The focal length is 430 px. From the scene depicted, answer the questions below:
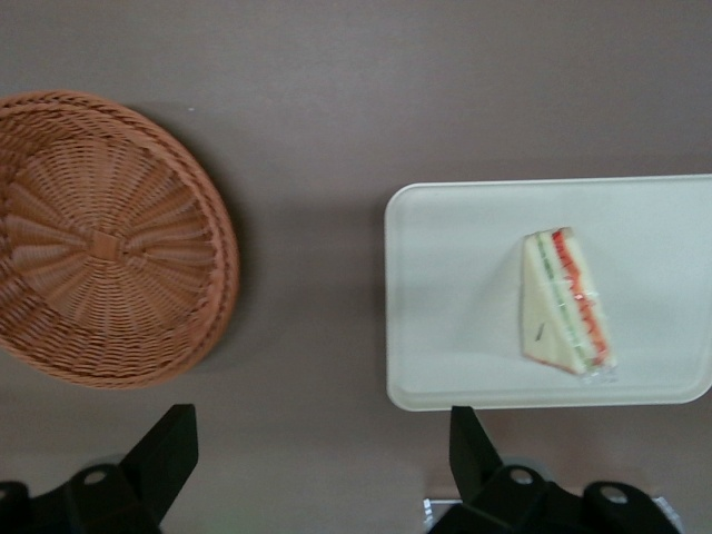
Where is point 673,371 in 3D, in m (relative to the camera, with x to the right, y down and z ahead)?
(0.368, 0.115, 0.501)

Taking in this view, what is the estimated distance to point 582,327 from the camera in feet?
1.303

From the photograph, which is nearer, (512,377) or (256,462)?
(512,377)

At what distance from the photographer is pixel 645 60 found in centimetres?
40.0

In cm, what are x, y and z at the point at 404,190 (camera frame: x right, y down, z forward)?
(4.6, -8.3, 43.7)

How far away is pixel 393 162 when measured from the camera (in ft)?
1.417

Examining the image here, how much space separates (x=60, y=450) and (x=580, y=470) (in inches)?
26.16

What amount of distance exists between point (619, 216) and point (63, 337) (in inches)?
23.88

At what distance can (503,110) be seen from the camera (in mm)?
415

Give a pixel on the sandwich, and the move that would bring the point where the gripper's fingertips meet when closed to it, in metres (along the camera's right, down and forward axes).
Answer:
(565,299), offset (0.210, -0.027, 0.248)

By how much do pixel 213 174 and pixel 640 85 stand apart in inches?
16.64

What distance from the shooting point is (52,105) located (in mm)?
361

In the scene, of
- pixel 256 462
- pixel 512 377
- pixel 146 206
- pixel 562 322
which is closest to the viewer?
pixel 562 322

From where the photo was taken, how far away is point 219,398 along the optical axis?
1.708ft

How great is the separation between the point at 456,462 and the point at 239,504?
53.8cm

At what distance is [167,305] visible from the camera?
0.465 meters

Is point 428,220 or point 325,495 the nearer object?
point 428,220

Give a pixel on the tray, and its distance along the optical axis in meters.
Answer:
[445, 333], 0.489 meters

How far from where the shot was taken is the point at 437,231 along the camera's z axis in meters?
0.452
